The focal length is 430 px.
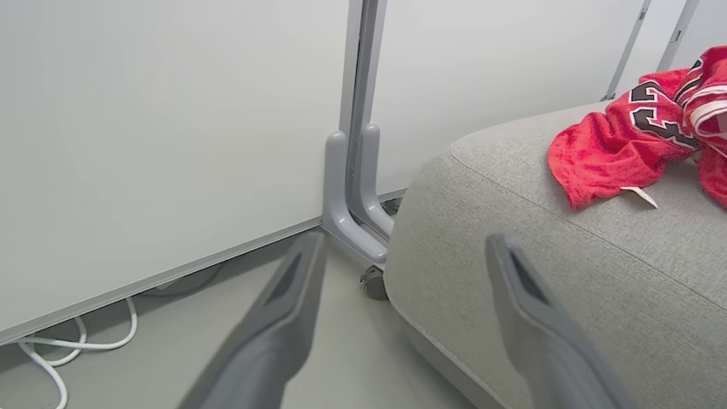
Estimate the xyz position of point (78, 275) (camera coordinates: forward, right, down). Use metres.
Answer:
(0.569, -0.351, 0.088)

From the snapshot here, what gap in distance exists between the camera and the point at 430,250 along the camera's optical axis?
486 mm

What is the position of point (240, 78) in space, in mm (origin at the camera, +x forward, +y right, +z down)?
(585, -157, -164)

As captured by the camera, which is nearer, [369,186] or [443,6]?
[443,6]

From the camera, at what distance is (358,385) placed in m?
0.60

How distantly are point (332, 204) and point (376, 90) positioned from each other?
0.22m

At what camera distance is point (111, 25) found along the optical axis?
1.540 feet

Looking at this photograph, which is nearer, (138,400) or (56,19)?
(56,19)

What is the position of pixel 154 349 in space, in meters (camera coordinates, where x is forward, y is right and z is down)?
(0.630, -0.290, 0.203)

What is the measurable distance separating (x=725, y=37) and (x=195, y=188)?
1423 mm

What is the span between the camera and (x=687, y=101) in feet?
1.23

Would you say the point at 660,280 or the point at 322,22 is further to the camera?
the point at 322,22

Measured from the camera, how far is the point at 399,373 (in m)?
0.62

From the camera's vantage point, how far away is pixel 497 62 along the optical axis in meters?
0.93

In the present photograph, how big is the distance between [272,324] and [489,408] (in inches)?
19.21

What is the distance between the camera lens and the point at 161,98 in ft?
1.75

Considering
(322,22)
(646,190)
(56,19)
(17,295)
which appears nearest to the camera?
(646,190)

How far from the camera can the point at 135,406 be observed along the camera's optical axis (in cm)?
55.5

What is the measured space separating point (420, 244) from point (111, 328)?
47.2cm

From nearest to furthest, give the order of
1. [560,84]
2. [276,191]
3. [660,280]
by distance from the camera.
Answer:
[660,280] < [276,191] < [560,84]

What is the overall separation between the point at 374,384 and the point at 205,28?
0.51m

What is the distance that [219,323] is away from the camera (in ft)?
2.22

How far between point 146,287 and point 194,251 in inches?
3.08
